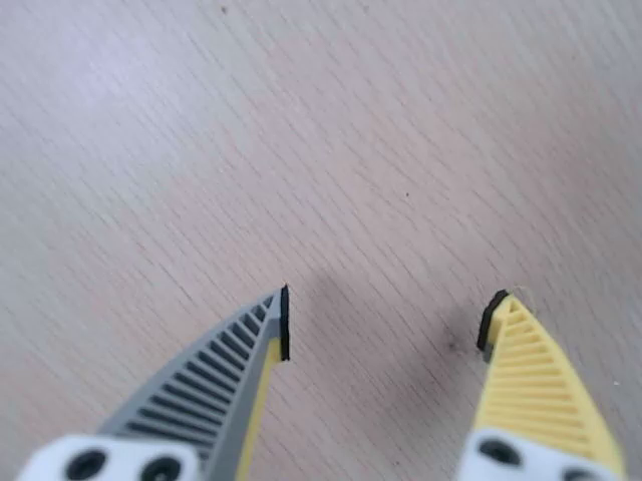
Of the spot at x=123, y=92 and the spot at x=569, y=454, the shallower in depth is the spot at x=569, y=454.
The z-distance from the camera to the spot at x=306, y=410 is 14.9 cm.
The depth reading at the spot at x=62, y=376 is 14.8 cm.
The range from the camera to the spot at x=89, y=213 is 13.3 cm.
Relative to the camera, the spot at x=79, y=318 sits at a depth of 14.2 cm.
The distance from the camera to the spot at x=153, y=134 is 12.6 cm.
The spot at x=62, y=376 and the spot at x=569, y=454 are 14.3 cm apart.
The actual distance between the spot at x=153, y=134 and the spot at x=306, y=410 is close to 9.7 cm.
